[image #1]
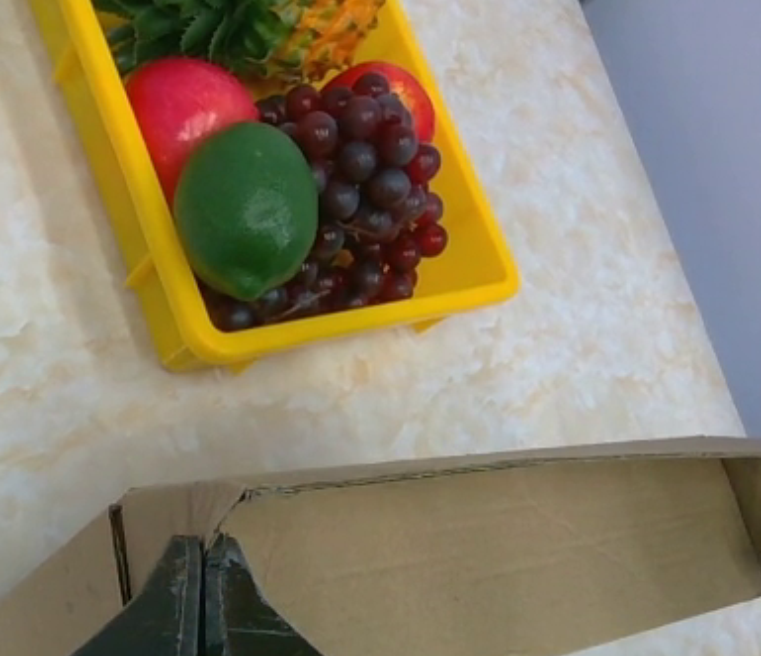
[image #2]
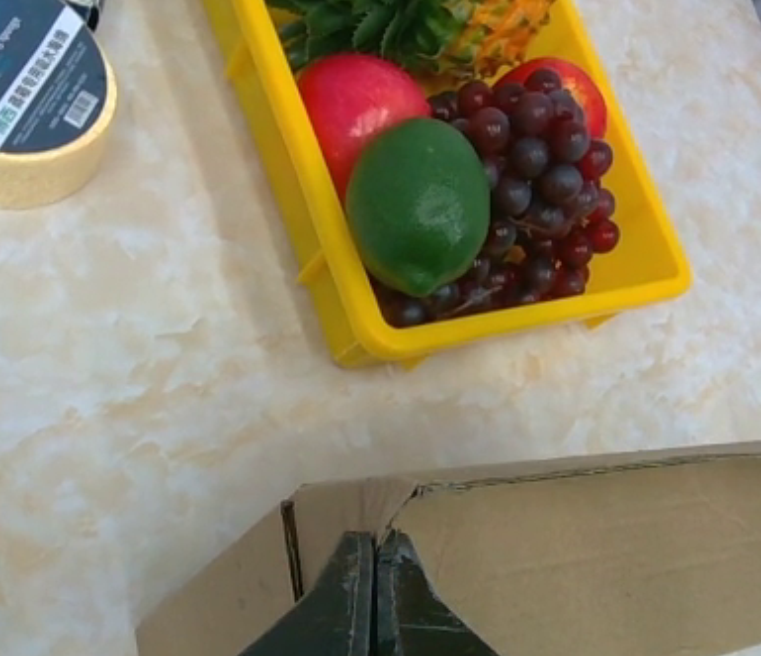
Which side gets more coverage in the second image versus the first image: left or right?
left
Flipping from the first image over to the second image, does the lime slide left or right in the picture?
right
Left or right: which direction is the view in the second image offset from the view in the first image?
left
